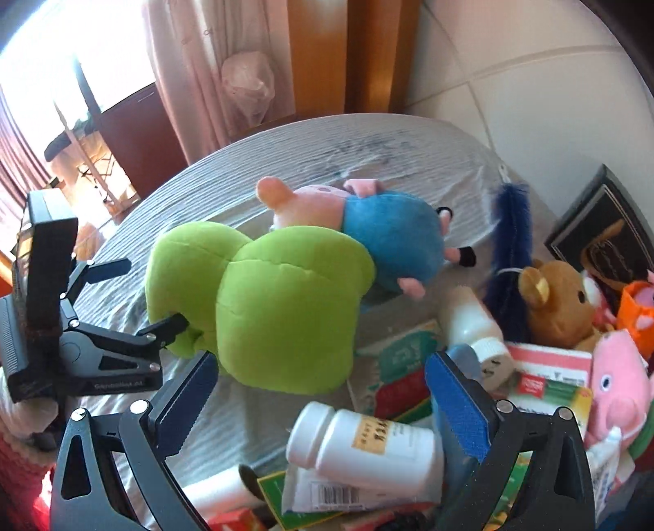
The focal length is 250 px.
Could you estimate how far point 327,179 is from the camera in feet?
1.143

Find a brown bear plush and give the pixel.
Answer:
(556, 302)

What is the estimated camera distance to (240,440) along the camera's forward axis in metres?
0.196

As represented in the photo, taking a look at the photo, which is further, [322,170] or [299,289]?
[322,170]

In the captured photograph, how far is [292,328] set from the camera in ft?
0.472

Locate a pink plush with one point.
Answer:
(617,384)

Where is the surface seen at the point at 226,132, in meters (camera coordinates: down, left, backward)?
(-0.761, 0.500, -1.093)

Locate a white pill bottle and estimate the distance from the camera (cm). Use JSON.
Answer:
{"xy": [360, 445], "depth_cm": 11.0}

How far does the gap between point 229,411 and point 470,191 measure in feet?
1.467

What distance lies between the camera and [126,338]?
0.126 metres

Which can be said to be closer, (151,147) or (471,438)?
(471,438)

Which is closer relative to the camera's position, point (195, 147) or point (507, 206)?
point (507, 206)

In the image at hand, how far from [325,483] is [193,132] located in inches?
56.14

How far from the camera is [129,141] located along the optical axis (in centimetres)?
90.4

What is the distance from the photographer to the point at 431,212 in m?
0.210

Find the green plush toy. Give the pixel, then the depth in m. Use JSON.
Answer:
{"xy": [270, 311], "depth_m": 0.142}

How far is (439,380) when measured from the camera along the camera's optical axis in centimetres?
9.6

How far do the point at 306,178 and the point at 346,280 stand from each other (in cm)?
24.6

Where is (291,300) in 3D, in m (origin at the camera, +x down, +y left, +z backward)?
(0.013, 0.018, -0.144)

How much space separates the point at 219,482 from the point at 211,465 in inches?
1.58

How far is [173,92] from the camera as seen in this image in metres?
0.777

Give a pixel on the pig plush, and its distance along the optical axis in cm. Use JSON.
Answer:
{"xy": [368, 233], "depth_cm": 20.2}
